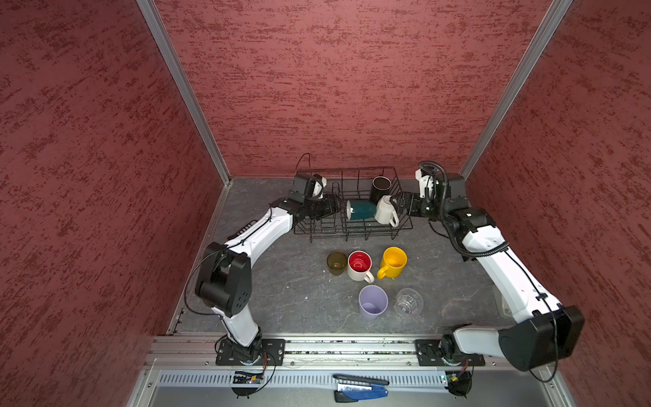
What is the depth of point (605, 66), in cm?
61.9
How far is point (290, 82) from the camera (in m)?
0.898
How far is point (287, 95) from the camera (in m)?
0.937
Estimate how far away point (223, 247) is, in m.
0.484
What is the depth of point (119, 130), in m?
0.644
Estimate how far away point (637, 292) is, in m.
0.547
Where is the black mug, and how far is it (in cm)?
(379, 183), 105.3 cm
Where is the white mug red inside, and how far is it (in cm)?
(359, 263), 93.5 cm
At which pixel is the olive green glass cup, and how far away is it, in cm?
(336, 260), 87.8 cm
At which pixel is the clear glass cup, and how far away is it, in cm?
(409, 302), 84.9 cm
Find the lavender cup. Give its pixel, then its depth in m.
(373, 300), 0.775 m
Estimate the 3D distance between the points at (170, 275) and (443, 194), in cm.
90.5
